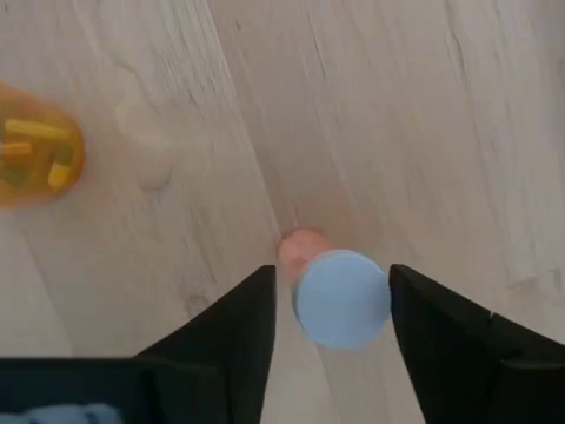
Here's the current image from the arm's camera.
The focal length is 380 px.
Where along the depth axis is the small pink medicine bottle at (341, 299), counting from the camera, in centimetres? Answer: approximately 9.8 centimetres
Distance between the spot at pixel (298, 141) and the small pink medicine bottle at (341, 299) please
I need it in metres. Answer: approximately 0.078 metres
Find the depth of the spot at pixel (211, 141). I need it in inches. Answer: approximately 6.0 inches
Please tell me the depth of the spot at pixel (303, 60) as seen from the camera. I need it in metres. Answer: approximately 0.153 metres
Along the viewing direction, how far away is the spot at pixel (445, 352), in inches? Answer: approximately 2.9 inches
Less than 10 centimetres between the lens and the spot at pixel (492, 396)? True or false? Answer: true
